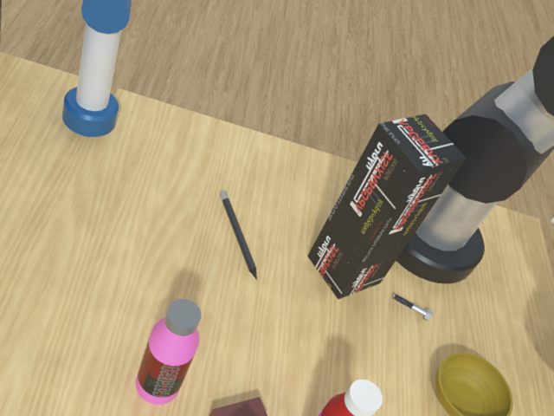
### what is distance between the bottle near column 169, row 353 and the box near column 383, row 203
A: 0.27 m
B: 0.14 m
A

### what is distance between the bowl near column 473, row 386 and the pen near column 238, row 233
A: 0.03 m
B: 0.33 m
C: 0.07 m
D: 0.15 m
B

### what is distance between pixel column 106, row 114 and pixel column 495, row 399
A: 0.58 m
B: 0.82 m
A

### what is distance between pixel column 382, row 151 and pixel column 299, row 87
A: 2.01 m
B: 1.00 m
A

### what is distance between pixel column 274, row 214 and pixel column 374, row 349
A: 0.22 m
B: 0.13 m
C: 0.36 m
A

### The bottle near column 169, row 353 vs the box near column 383, row 203, which is nearer the lens?
A: the box
B: the bottle
B

